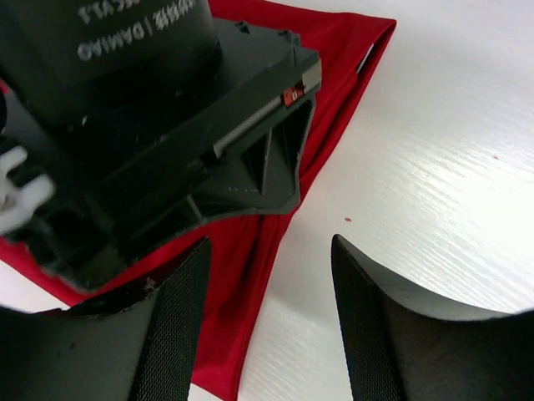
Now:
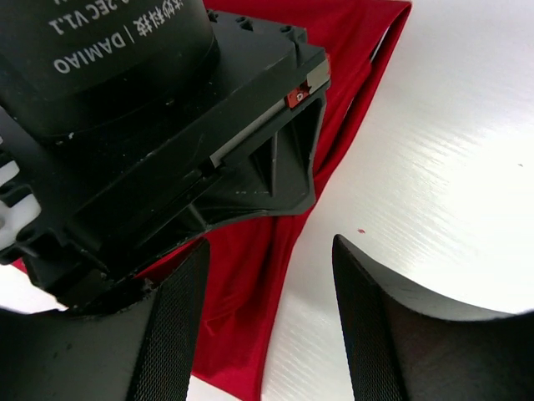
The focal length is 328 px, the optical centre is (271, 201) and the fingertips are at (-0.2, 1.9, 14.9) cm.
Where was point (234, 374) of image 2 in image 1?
[213, 372]
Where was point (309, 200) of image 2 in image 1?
[295, 200]
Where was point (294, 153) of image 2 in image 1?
[282, 153]
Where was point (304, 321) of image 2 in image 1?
[284, 321]
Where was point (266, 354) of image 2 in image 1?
[246, 353]
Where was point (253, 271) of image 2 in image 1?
[237, 270]
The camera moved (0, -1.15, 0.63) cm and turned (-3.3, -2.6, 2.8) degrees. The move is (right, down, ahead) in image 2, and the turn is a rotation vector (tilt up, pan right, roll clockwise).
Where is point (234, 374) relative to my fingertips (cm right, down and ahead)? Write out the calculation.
In image 1: (213, 372)
Lens distortion: small
With the camera's turn undone = (213, 372) rotated by (3.3, 2.6, -2.8) degrees = (237, 350)
Disparity in y = 350 - 374 = -24 px
Pixels from centre = 350 - 201 = 149 px
Depth = (focal length * move down - pixels from centre * move ahead) / disparity = (328 * (-1.15) - 149 * 0.63) / (-24) = (-377.2 - 93.87) / (-24) = -471.07 / (-24) = 19.6 cm
Right of the camera = (x - centre x) * depth / focal length = (234 - 271) * 19.6 / 328 = -2.2 cm
Down from the camera = (y - centre y) * depth / focal length = (374 - 201) * 19.6 / 328 = 10.3 cm
Offset = (right, down, depth) - fingertips = (-2.2, 10.3, 19.6) - (-0.2, 1.9, 14.9) = (-2.0, 8.4, 4.7) cm
Between the fingers? no
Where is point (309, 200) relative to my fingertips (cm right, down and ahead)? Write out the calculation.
In image 1: (295, 200)
Lens distortion: small
With the camera's turn undone = (295, 200) rotated by (3.3, 2.6, -2.8) degrees = (310, 179)
Disparity in y = 179 - 200 = -21 px
Pixels from centre = 179 - 201 = -22 px
Depth = (focal length * move down - pixels from centre * move ahead) / disparity = (328 * (-1.15) - (-22) * 0.63) / (-21) = (-377.2 - (-13.86)) / (-21) = -363.34 / (-21) = 17.3 cm
Right of the camera = (x - centre x) * depth / focal length = (309 - 271) * 17.3 / 328 = 2.0 cm
Down from the camera = (y - centre y) * depth / focal length = (200 - 201) * 17.3 / 328 = -0.1 cm
Offset = (right, down, depth) - fingertips = (2.0, -0.1, 17.3) - (-0.2, 1.9, 14.9) = (2.2, -2.0, 2.4) cm
Between the fingers? no
